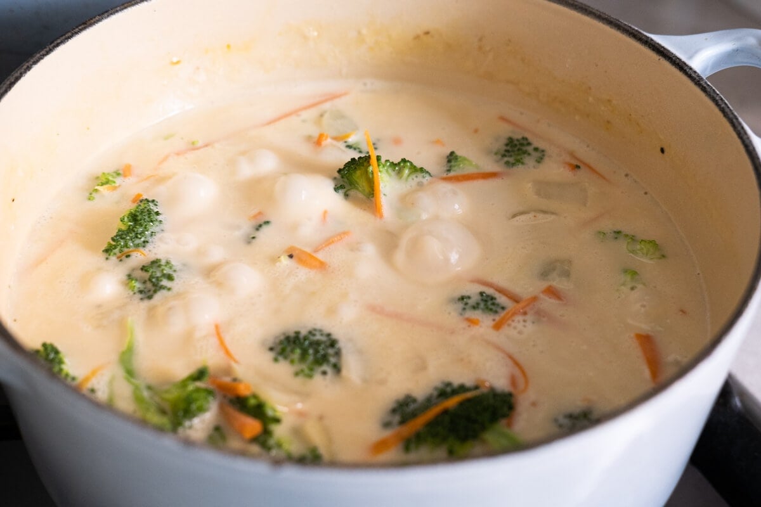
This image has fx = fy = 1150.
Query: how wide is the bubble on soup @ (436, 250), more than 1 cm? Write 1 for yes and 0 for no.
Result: 1
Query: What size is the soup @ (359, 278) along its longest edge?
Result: approx. 24.7 cm
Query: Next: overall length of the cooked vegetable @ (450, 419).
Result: approx. 4.0 cm
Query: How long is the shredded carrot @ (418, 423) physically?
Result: approx. 3.9 cm
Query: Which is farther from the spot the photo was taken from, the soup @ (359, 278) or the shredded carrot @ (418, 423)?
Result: the soup
